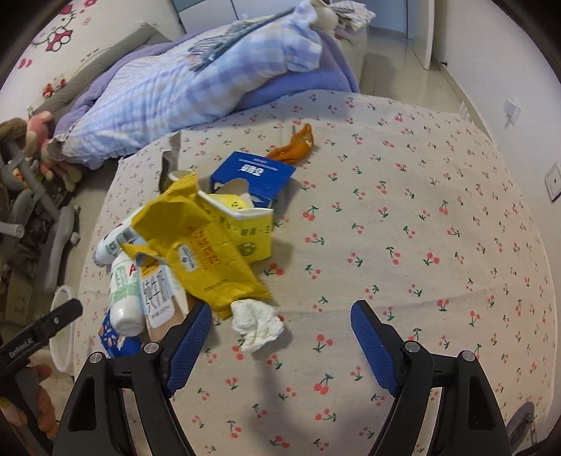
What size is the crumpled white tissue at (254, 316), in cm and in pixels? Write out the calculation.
Physical size ≈ 3.8 cm
Edges: (247, 299), (266, 344)
Size in pixels = √((266 − 247)² + (344 − 299)²) = 49 px
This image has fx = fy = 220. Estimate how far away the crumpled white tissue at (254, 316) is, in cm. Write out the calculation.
Distance from the camera = focal length × physical size / size in pixels = 220 × 3.8 / 49 = 17.1 cm
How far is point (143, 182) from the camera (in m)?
0.292
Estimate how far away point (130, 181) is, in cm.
30.6
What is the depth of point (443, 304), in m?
0.150
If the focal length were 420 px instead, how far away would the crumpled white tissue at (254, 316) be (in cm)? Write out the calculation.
Distance from the camera = focal length × physical size / size in pixels = 420 × 3.8 / 49 = 32.6 cm
